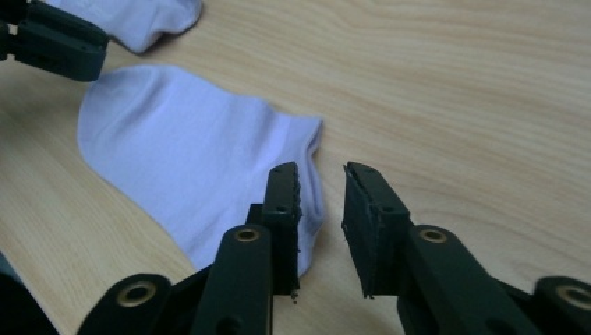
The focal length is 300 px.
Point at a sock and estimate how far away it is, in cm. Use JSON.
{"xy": [186, 143], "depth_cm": 17.1}
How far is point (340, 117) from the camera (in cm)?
16.0
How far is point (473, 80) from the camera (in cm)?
15.4
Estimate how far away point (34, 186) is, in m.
0.18
